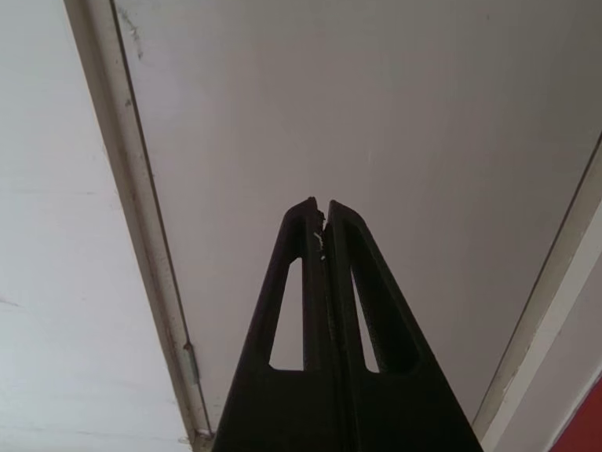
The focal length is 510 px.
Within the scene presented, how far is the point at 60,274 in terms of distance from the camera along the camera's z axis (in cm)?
69.2

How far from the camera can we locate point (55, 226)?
0.63 meters

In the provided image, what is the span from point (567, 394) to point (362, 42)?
0.64 metres

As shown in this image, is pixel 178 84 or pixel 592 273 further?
pixel 592 273

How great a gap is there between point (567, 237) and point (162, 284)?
0.55 m

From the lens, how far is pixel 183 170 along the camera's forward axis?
610 millimetres

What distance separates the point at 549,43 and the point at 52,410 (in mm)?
985

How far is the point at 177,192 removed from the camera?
633 mm

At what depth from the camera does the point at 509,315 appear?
74.9 cm

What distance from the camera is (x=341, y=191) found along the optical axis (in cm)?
62.0

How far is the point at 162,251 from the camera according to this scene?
2.291 feet

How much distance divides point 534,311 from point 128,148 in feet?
1.97

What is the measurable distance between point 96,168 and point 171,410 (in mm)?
522

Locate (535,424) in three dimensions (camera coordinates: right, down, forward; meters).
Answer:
(0.396, 0.334, 0.858)

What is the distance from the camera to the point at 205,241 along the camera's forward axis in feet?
2.24

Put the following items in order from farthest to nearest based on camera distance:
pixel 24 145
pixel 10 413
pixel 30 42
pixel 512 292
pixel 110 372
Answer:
pixel 10 413, pixel 110 372, pixel 512 292, pixel 24 145, pixel 30 42

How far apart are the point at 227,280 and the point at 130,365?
25.0 cm

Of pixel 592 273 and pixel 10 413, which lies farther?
pixel 10 413

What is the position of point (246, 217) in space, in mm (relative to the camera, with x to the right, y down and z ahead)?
(-71, -12, 653)

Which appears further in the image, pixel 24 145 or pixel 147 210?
pixel 147 210

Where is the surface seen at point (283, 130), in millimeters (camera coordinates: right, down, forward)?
(-20, -108, 573)

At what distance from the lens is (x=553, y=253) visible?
2.207 feet

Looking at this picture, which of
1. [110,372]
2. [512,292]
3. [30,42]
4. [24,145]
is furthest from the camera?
[110,372]
